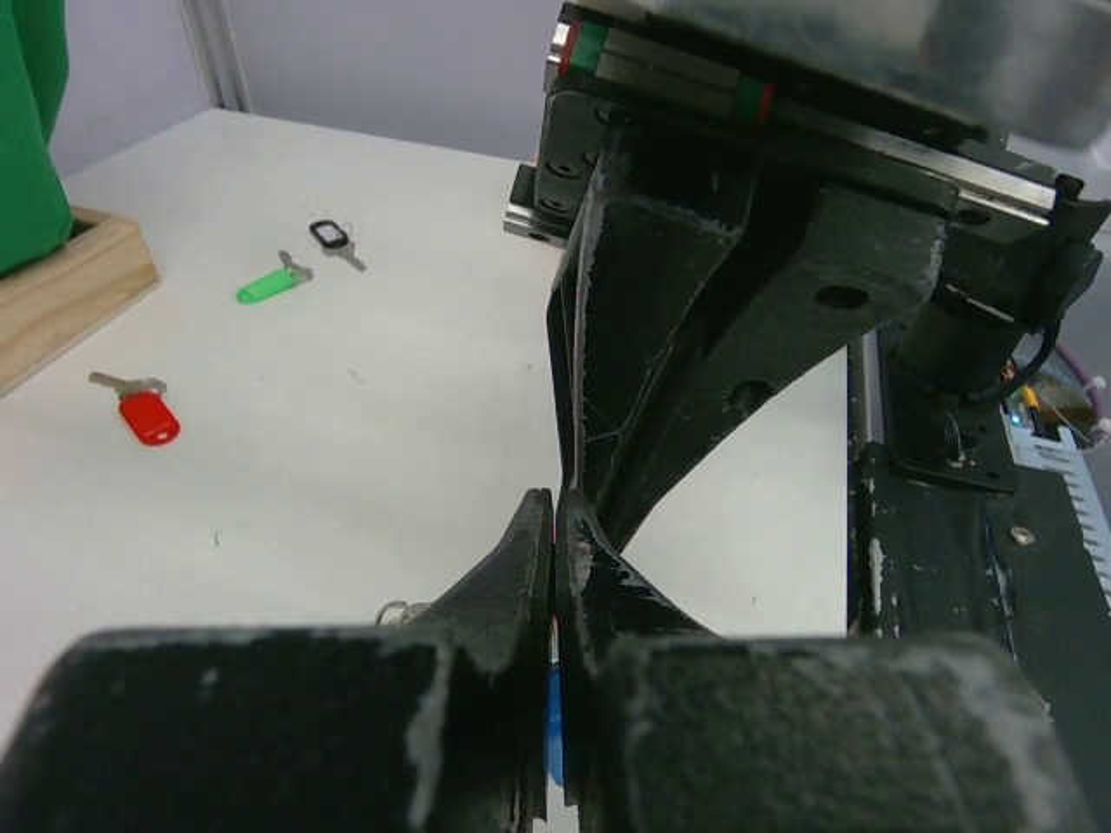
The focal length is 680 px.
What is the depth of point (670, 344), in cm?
12.2
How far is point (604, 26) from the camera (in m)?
0.092
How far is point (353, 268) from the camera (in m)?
0.527
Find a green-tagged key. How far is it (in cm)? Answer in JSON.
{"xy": [290, 276], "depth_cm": 50.8}
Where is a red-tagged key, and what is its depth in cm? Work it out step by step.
Location: (144, 412)
Opposite edges: (122, 414), (161, 382)
Span in the image = √((161 − 122)² + (414 − 382)²) = 50 px
True span ≈ 3.0 cm
Distance from the camera = focal length × true span / span in the image = 680 × 3.0 / 50 = 40.8 cm
